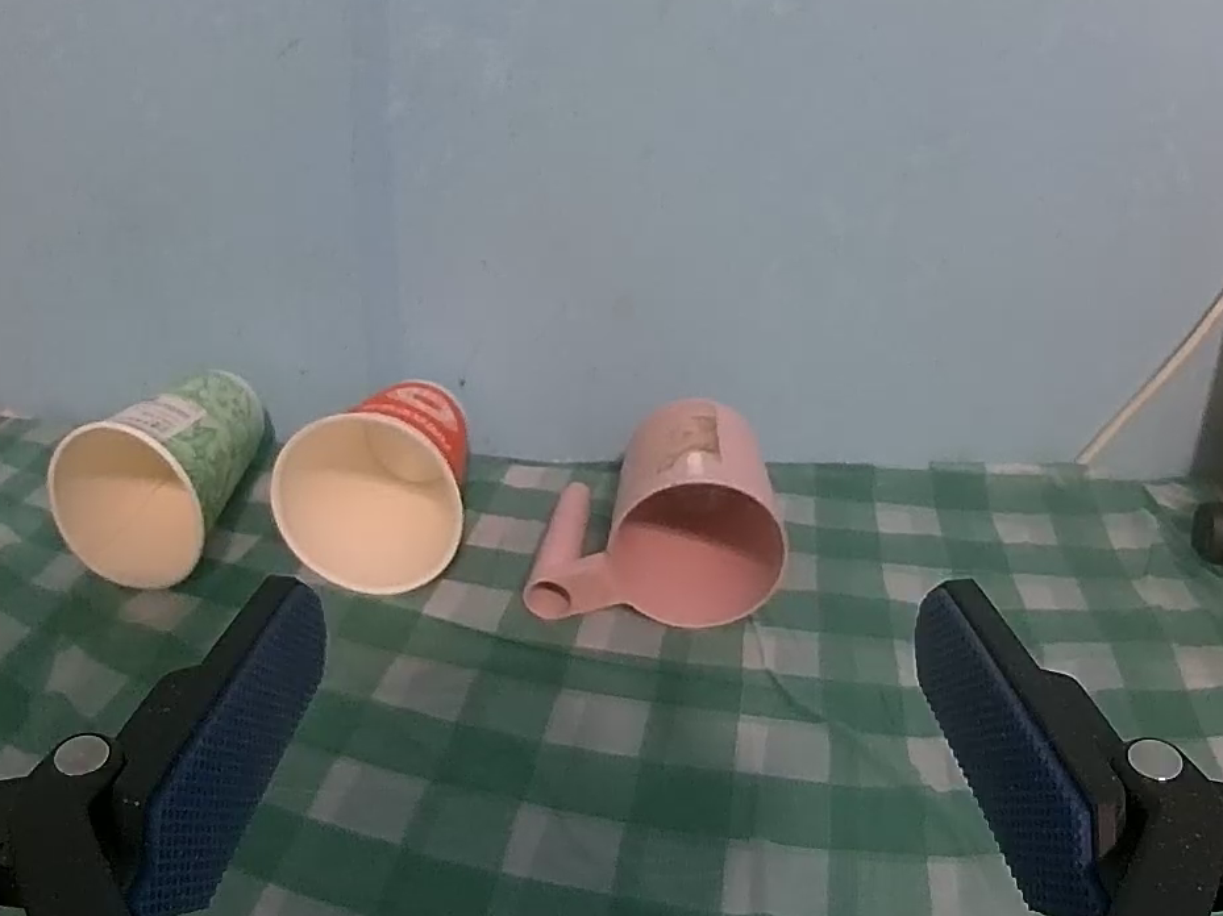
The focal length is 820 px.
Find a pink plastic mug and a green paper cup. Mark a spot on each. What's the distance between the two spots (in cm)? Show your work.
Pink plastic mug: at (694, 556), depth ≈ 36.2 cm
Green paper cup: at (138, 484), depth ≈ 36.6 cm
Difference across the image ≈ 28.5 cm
Depth difference = 36.6 − 36.2 = 0.4 cm
Distance = √(difference across the image² + depth difference²) = √(28.5² + 0.4²) = 28.5 cm
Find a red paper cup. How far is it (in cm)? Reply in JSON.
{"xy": [365, 491], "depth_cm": 37.7}
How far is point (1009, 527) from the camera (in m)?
0.40
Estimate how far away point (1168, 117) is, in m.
0.36
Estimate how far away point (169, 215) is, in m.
0.42
